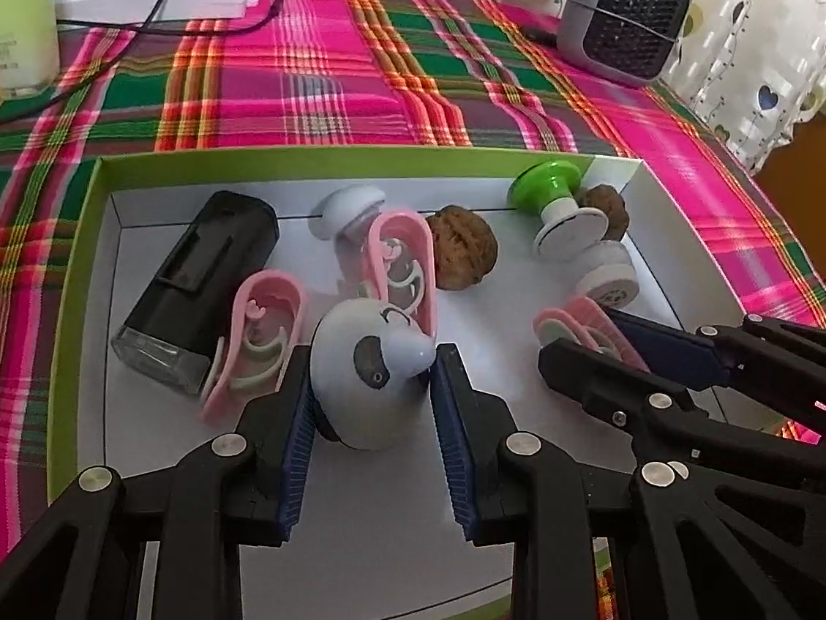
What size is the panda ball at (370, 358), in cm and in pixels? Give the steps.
Actual size ≈ 3.8 cm
Edge pixels: (348, 445), (385, 302)
Size in the image = √((385 − 348)² + (445 − 302)²) = 148 px
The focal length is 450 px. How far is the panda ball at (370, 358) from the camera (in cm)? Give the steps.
Distance from the camera = focal length × actual size ÷ size in the image = 450 × 3.8 ÷ 148 = 11.6 cm
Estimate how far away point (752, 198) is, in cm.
29.3
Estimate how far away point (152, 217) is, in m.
0.15
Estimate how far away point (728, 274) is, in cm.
21.3
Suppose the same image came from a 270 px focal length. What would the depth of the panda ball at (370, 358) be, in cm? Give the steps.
Distance from the camera = focal length × actual size ÷ size in the image = 270 × 3.8 ÷ 148 = 6.9 cm
